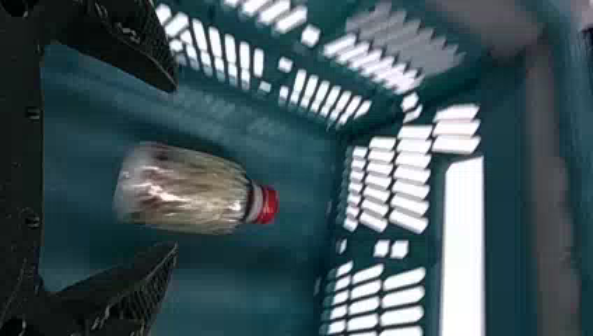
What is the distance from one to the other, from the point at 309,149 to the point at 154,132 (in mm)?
177

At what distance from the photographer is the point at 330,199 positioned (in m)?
0.378

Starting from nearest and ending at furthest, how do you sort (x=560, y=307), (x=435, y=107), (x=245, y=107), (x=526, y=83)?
(x=560, y=307)
(x=526, y=83)
(x=435, y=107)
(x=245, y=107)

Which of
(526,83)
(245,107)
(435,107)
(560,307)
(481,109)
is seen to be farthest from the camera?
(245,107)

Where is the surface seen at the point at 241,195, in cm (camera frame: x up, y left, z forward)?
(-2.6, 5.1, 27.7)

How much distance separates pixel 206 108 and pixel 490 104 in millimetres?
264

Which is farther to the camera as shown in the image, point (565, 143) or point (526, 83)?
point (526, 83)

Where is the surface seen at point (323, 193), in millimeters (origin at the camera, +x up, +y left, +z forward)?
(-34, -34, 377)

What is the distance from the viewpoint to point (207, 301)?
296 mm

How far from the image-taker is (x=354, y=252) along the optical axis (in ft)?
1.042

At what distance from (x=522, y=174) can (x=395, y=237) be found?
0.386 feet

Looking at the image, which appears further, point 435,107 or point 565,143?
point 435,107

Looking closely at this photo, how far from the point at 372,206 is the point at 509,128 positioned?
145 millimetres

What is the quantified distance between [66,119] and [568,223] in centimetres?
37.7

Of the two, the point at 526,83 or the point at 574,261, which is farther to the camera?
the point at 526,83

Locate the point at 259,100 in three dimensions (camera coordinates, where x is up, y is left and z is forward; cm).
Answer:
(7.5, 4.2, 34.1)

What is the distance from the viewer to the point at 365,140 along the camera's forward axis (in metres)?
0.353

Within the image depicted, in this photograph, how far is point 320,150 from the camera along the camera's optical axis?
385 millimetres

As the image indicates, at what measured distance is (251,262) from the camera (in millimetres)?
324

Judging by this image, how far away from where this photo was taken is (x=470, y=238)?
0.210 m

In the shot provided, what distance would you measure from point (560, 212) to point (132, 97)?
349 mm

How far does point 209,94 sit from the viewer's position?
0.330 metres

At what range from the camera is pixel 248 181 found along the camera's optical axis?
29.2cm
